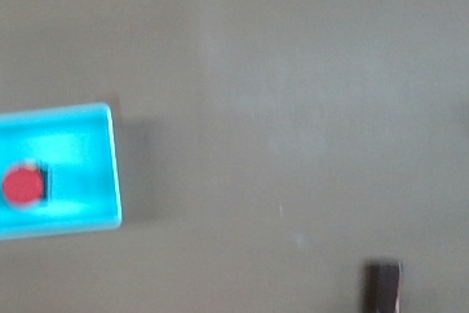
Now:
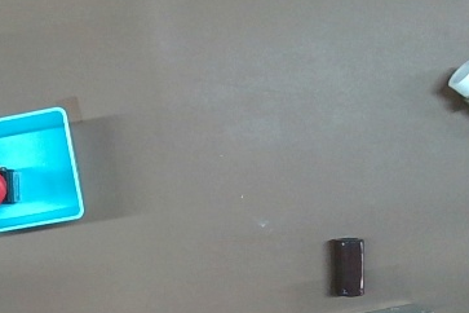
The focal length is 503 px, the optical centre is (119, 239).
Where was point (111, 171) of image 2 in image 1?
[149, 175]
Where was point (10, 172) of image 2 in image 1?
[48, 170]
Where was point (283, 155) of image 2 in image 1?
[327, 171]
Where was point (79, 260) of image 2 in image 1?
[109, 264]
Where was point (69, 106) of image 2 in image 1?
[112, 104]
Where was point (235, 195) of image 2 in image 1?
[274, 209]
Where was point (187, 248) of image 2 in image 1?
[221, 260]
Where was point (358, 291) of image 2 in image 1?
out of view
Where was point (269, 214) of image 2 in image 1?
[307, 230]
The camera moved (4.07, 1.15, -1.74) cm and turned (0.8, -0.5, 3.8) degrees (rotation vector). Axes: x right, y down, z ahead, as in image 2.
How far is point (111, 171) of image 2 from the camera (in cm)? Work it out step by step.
Same point in image 1: (149, 175)
Lens distortion: small
Without the rotation = (149, 175) rotated by (-0.8, 0.5, -3.8) degrees = (149, 180)
Parallax in x = 149 - 111 = 38 px
Pixels from centre = 149 - 119 = 30 px
Depth = (focal length × move right - pixels from centre × move ahead) / parallax = (503 × 4.07 - 30 × (-1.74)) / 38 = (2047.21 - (-52.2)) / 38 = 2099.41 / 38 = 55.2 cm
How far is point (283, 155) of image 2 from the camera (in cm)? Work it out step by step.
Same point in image 1: (327, 171)
Lens distortion: small
Without the rotation = (327, 171) rotated by (-0.8, 0.5, -3.8) degrees = (327, 164)
Parallax in x = 327 - 283 = 44 px
Pixels from centre = 327 - 119 = 208 px
Depth = (focal length × move right - pixels from centre × move ahead) / parallax = (503 × 4.07 - 208 × (-1.74)) / 44 = (2047.21 - (-361.92)) / 44 = 2409.13 / 44 = 54.8 cm
